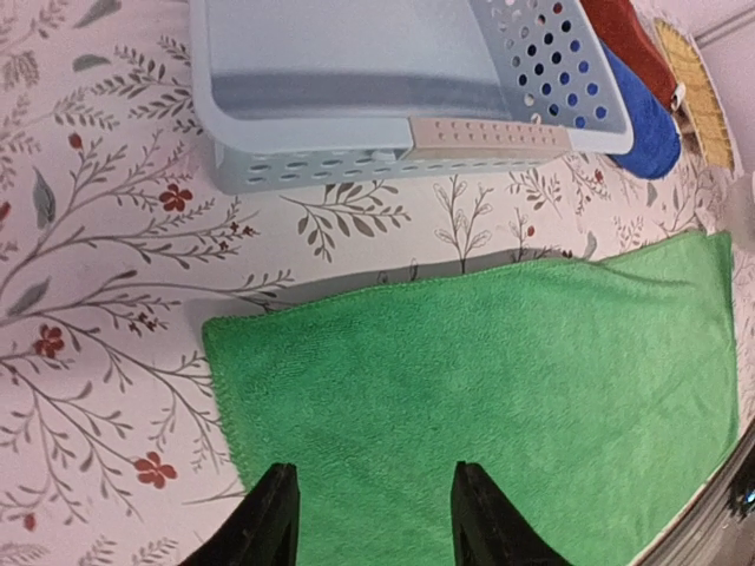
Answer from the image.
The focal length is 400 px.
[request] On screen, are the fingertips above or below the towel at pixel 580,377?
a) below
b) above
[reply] a
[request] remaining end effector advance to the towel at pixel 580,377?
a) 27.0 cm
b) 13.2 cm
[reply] b
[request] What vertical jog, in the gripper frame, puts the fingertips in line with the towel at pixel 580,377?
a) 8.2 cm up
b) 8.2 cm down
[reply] b
